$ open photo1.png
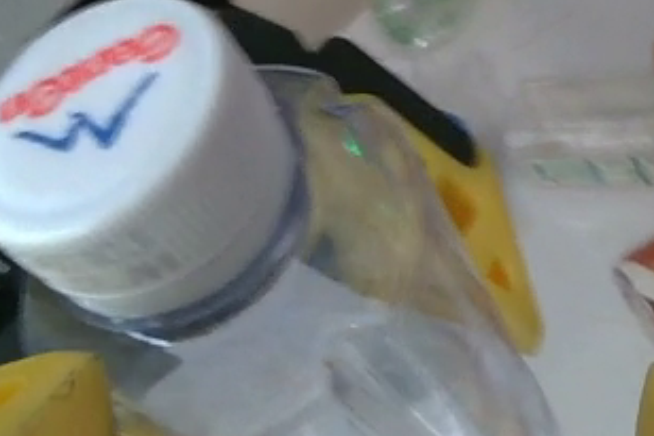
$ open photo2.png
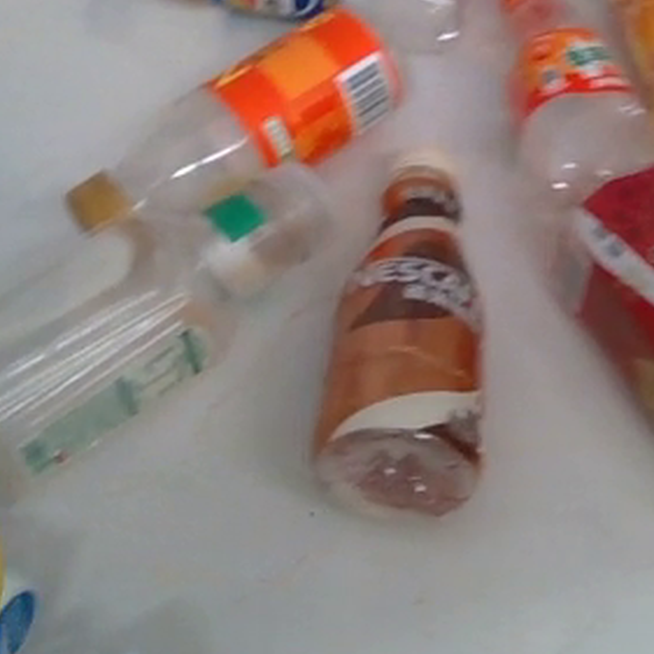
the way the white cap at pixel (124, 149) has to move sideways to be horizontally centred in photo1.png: right.
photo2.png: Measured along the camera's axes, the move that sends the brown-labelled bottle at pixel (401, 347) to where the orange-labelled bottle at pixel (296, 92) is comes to 0.049 m left, 0.095 m up and 0.090 m forward.
